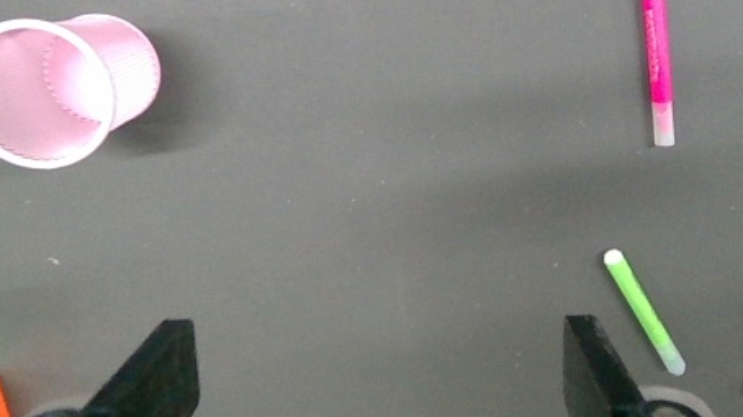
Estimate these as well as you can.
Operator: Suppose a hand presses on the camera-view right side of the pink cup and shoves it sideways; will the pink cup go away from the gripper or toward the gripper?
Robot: away from the gripper
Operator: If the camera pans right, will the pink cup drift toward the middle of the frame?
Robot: no
